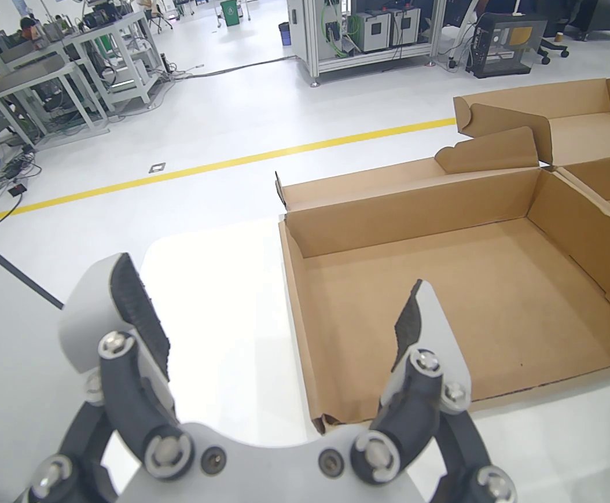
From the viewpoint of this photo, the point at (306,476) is 5 centimeters away.
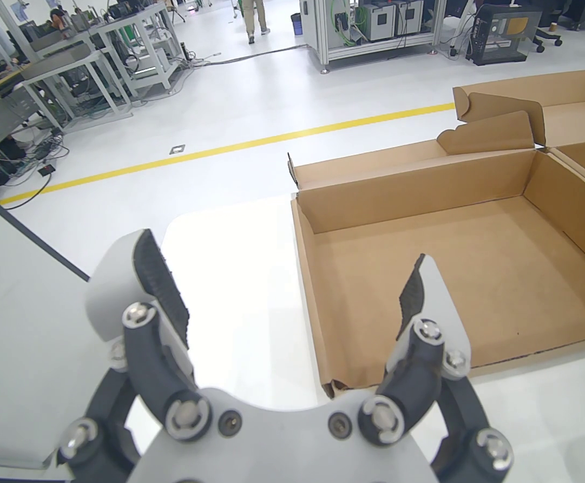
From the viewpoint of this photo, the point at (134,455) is 6 centimeters away.
